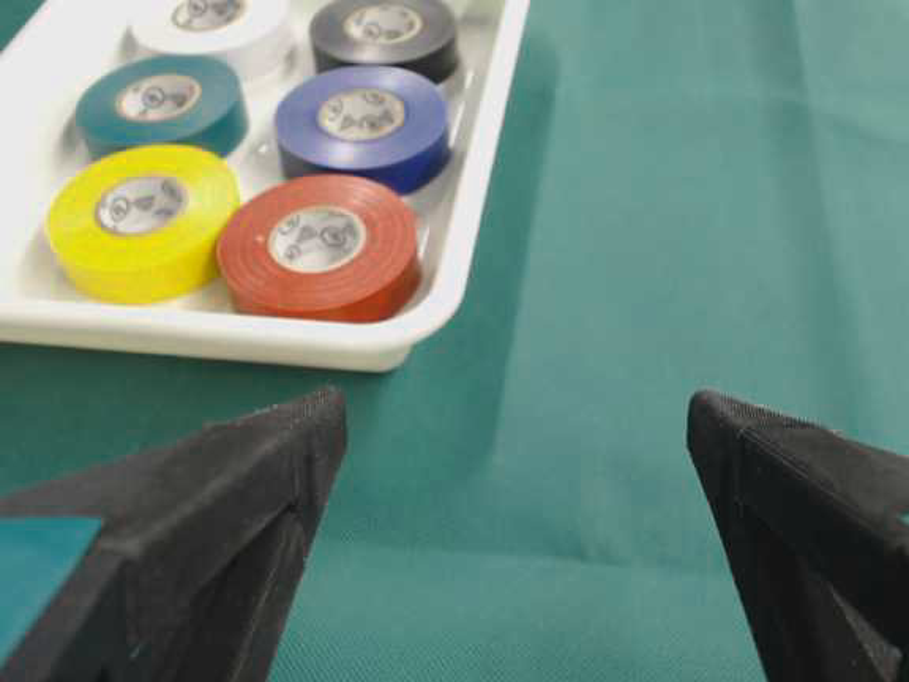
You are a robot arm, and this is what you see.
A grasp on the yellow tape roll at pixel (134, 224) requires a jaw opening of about 72 mm.
